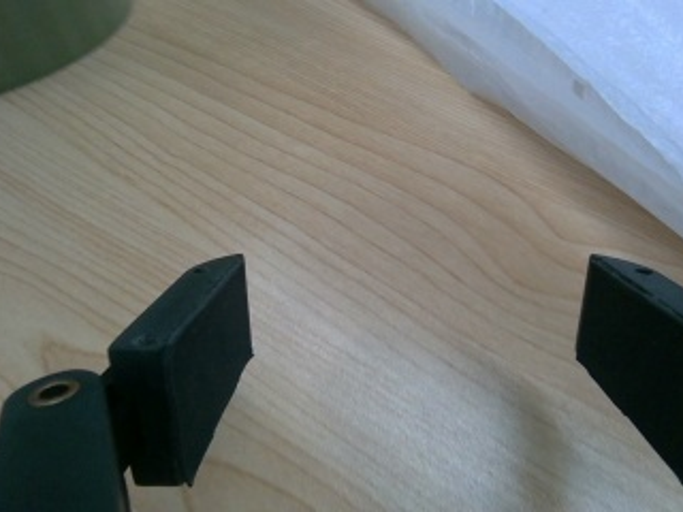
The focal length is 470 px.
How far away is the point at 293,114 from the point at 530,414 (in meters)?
0.15

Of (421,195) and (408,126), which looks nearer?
(421,195)

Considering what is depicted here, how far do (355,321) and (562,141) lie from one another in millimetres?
108

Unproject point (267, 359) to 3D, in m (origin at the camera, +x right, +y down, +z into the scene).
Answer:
(-0.020, 0.028, 0.128)

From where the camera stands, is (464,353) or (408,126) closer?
(464,353)

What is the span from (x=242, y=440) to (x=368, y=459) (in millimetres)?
31

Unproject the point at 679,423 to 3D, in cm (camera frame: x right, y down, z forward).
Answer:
(5.2, 2.6, 6.7)

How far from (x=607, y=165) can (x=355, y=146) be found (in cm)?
9.2

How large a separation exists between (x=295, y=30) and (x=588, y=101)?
14.6cm

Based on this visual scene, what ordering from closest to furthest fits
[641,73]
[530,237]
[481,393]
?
[481,393] → [530,237] → [641,73]

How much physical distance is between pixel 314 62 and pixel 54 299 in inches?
5.81

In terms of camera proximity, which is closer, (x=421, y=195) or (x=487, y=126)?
(x=421, y=195)

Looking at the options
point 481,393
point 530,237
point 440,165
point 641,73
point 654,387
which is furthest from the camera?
point 641,73

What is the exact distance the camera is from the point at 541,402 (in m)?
0.12

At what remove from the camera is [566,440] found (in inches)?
4.28

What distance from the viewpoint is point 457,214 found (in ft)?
0.51

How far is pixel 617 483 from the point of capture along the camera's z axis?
0.10 m

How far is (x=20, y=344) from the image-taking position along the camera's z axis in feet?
0.45

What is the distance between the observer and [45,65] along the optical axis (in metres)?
0.22

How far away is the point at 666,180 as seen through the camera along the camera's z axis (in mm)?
148

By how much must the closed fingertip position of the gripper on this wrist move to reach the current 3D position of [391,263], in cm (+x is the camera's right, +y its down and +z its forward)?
(-0.1, -0.4, 3.3)

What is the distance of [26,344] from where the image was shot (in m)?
0.14

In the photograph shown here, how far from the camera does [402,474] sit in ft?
0.35

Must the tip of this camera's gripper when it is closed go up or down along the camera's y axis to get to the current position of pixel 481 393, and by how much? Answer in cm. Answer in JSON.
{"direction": "down", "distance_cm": 2.9}

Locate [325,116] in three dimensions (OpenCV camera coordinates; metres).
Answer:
(-0.006, -0.058, 0.193)

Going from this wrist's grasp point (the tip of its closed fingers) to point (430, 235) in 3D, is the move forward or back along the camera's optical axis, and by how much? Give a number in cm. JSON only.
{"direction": "forward", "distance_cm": 3.9}

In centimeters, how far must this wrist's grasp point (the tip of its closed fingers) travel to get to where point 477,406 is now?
3.7
